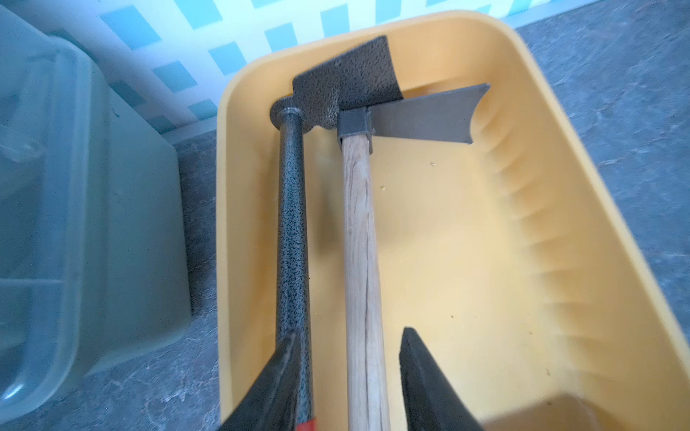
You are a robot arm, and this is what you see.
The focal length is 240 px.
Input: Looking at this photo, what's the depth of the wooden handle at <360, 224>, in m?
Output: 0.181m.
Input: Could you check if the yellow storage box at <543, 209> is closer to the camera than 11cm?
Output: Nope.
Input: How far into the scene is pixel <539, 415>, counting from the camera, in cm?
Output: 18.1cm.
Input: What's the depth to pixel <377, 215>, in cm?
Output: 23.1cm.
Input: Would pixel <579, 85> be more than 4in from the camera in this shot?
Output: Yep.
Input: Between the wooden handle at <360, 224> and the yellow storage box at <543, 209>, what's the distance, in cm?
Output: 15.0cm.
